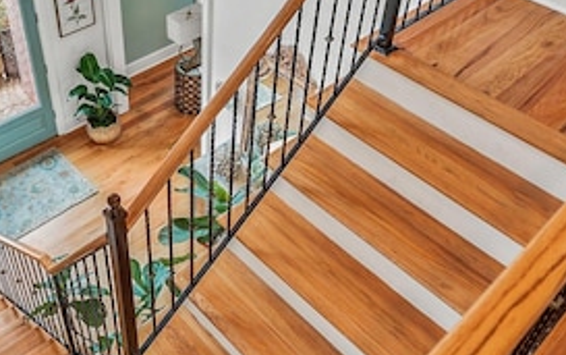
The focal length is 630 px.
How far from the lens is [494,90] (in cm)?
294

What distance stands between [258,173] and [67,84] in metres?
2.66

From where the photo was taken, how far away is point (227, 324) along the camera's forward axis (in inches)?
118

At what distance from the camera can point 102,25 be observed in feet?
20.9

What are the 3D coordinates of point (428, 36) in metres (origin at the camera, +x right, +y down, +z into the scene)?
(0.71, -0.72, 3.22)

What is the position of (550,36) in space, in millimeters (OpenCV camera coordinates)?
(1323, -725, 3310)

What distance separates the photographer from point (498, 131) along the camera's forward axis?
9.32 feet

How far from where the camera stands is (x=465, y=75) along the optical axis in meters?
3.00

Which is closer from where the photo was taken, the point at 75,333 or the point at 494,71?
the point at 494,71

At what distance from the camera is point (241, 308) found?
3038 mm

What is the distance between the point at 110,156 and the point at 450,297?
4.53 metres

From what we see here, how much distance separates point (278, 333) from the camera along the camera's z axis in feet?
9.68

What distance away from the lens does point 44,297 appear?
14.6 feet

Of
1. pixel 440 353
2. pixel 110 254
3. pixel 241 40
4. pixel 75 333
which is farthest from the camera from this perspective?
pixel 241 40

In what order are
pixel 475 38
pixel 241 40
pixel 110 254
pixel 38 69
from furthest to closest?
1. pixel 38 69
2. pixel 241 40
3. pixel 475 38
4. pixel 110 254

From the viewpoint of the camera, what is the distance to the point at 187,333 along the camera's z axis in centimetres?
313

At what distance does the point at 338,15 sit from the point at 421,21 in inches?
43.5

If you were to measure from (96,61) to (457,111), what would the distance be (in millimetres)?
4442

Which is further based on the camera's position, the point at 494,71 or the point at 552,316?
the point at 494,71

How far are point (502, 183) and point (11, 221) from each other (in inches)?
179

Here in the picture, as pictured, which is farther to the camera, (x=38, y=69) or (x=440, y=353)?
(x=38, y=69)

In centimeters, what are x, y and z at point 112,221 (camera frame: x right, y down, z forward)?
(-68, 17, 246)

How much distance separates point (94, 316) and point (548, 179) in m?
2.63
